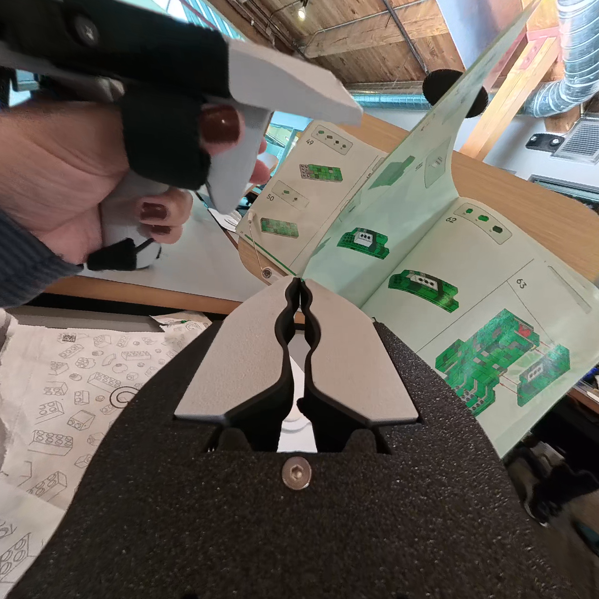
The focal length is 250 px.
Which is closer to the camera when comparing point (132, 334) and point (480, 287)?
point (480, 287)

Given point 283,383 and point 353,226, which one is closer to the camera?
point 283,383

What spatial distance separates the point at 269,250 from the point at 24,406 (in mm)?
267

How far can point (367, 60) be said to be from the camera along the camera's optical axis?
441.1cm

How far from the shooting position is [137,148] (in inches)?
3.53

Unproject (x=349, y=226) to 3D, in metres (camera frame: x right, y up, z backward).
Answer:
(0.048, 0.070, -0.239)

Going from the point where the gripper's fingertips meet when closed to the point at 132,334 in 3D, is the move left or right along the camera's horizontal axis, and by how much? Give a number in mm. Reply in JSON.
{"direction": "left", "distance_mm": 221}

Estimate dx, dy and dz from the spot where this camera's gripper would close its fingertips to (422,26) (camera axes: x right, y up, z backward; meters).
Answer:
(1.435, 3.183, -2.794)

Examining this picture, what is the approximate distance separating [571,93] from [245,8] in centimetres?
519.6

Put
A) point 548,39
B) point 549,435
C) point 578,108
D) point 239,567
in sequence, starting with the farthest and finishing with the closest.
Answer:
1. point 578,108
2. point 548,39
3. point 549,435
4. point 239,567

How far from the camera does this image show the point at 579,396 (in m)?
1.02

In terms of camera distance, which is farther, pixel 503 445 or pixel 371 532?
pixel 503 445

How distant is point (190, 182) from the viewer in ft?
0.34

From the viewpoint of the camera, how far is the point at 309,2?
3861 mm

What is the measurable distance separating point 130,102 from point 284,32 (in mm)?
6967

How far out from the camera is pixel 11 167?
0.09 metres

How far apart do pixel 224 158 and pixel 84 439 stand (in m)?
0.26

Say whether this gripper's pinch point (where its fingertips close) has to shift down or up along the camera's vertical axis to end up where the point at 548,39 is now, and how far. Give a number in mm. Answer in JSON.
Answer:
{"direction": "up", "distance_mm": 2054}

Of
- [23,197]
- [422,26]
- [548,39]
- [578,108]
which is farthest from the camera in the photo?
[422,26]

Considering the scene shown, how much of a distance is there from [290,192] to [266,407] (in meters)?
0.30

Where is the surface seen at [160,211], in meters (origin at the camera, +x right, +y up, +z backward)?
(-0.070, 0.044, -0.126)

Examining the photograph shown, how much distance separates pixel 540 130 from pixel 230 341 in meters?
4.54

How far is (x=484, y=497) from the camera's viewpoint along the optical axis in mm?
50

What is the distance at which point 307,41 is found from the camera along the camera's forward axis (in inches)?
184.36

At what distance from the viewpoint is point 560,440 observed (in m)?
1.11

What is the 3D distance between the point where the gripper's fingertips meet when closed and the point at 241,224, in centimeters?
22.1

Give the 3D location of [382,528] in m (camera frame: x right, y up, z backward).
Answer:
(0.014, -0.039, -0.043)
